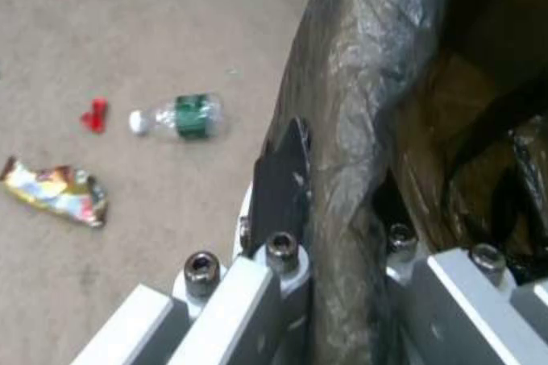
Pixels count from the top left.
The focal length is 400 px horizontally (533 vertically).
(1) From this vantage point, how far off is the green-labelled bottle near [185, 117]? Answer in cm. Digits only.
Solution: 68.3
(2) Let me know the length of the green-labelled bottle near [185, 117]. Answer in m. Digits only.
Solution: 0.177
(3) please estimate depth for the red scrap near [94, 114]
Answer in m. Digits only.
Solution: 0.760
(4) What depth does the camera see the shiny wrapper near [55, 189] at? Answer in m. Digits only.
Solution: 0.654
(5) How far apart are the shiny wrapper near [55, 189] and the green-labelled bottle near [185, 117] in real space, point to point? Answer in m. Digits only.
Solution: 0.231
